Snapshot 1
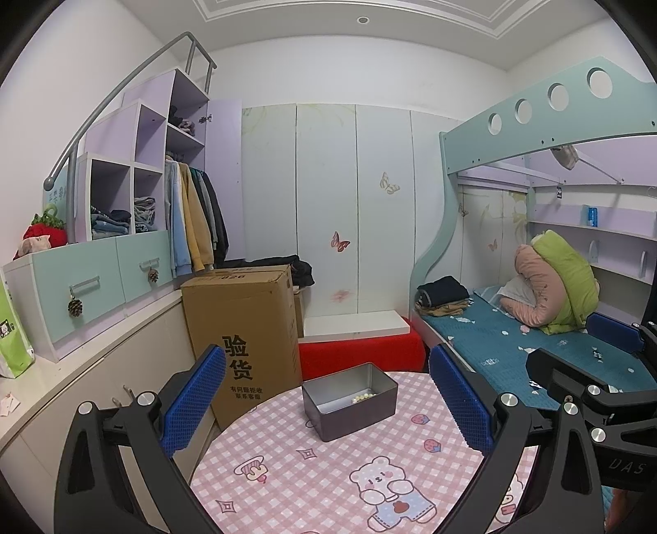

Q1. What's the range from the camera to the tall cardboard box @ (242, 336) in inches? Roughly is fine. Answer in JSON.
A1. {"answer_in": 39}

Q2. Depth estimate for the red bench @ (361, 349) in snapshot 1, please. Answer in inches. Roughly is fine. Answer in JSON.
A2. {"answer_in": 56}

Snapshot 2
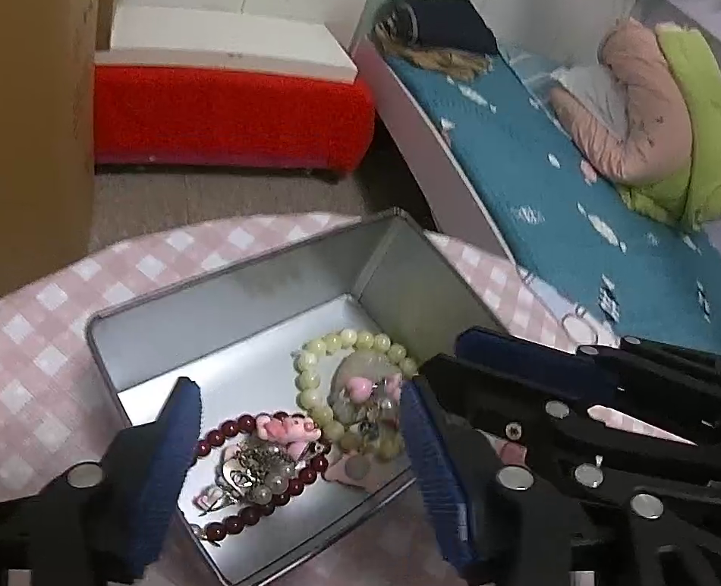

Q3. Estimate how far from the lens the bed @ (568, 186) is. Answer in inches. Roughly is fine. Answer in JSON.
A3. {"answer_in": 44}

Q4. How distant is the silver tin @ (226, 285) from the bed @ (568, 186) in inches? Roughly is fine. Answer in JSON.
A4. {"answer_in": 46}

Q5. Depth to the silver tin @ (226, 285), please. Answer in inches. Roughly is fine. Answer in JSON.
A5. {"answer_in": 6}

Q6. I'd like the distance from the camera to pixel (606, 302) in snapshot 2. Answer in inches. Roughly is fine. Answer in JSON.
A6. {"answer_in": 35}

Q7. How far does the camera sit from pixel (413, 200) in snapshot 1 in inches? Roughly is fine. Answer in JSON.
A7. {"answer_in": 64}

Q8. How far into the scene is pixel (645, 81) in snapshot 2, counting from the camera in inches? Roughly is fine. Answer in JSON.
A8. {"answer_in": 44}

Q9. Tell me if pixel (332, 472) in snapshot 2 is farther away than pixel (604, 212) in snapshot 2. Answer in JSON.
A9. {"answer": false}

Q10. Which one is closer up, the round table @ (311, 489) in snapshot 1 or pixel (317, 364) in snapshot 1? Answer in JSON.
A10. {"answer": "round table @ (311, 489) in snapshot 1"}

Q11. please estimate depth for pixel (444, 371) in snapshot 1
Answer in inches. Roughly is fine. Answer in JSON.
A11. {"answer_in": 4}

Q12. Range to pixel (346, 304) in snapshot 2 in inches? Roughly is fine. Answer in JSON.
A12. {"answer_in": 10}

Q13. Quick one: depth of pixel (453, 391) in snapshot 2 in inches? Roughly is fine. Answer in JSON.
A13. {"answer_in": 6}

